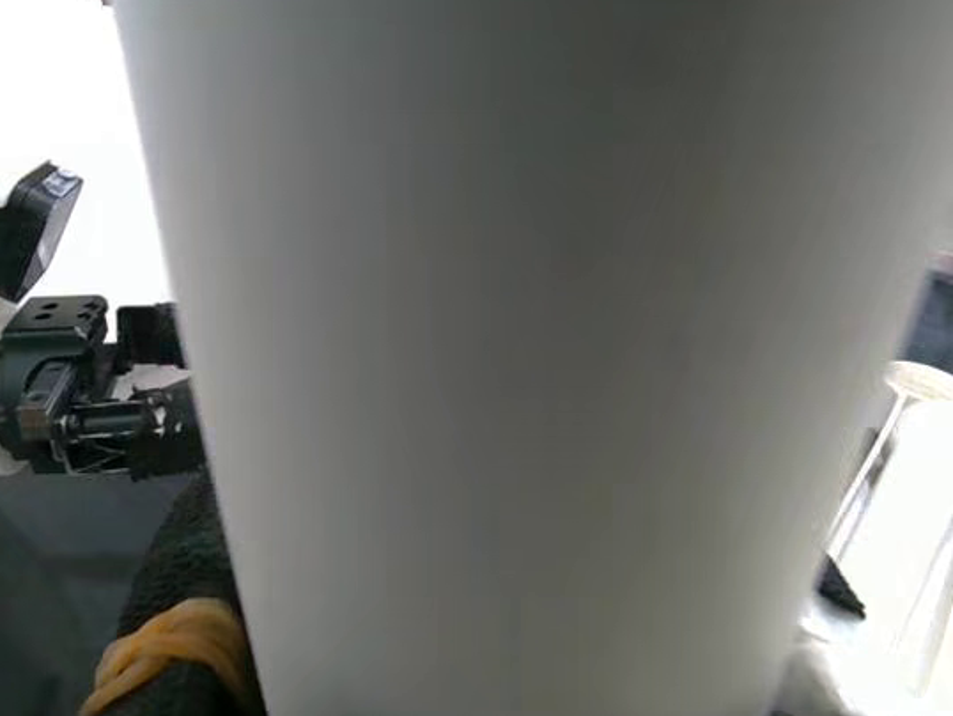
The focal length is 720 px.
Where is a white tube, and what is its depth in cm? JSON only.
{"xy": [546, 210], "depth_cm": 4.7}
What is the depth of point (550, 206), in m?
0.047
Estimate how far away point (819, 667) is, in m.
0.066
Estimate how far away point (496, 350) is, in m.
0.051
